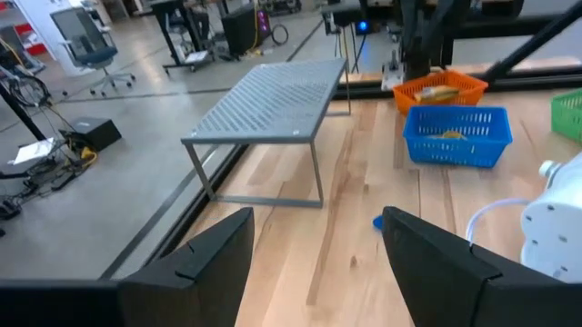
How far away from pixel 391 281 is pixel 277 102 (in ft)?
1.059

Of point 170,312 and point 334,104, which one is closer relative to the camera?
point 170,312

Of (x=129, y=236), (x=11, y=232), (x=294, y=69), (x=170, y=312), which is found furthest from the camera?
(x=11, y=232)

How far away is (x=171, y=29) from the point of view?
4.170 metres

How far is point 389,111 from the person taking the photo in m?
0.673

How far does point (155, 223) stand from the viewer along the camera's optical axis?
1839 mm

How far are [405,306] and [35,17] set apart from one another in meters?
5.436

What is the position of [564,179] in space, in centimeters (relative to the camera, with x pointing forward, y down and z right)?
(25.2, 1.2, 23.4)

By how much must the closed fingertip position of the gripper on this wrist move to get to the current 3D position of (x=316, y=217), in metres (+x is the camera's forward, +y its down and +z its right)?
(0.348, 0.061, 0.026)

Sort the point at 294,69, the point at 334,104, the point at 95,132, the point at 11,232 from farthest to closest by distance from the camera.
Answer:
the point at 95,132 → the point at 11,232 → the point at 334,104 → the point at 294,69

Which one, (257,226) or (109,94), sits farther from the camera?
(109,94)

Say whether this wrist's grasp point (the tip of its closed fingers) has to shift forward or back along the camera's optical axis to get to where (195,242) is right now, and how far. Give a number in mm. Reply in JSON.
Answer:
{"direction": "back", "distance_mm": 35}

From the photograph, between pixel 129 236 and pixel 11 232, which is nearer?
pixel 129 236

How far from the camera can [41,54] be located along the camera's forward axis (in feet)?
16.435

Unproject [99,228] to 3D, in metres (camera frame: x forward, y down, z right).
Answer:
(1.915, 0.410, -1.274)

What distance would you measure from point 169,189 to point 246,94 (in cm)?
176.5

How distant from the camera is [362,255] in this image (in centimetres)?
38.7

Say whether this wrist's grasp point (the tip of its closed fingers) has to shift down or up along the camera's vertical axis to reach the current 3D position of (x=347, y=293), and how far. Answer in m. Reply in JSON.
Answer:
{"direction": "down", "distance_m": 0.133}

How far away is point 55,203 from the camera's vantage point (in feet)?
7.358

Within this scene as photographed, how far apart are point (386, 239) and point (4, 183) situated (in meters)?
3.634

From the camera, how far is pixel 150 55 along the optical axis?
5.222m

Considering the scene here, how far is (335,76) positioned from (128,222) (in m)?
1.857

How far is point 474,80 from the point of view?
592mm

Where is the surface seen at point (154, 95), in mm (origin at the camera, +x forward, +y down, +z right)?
(3756, -902, -1789)

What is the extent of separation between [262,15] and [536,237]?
4.803 m

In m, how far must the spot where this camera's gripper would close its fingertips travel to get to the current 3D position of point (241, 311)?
0.303

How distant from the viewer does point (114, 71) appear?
4.696 meters
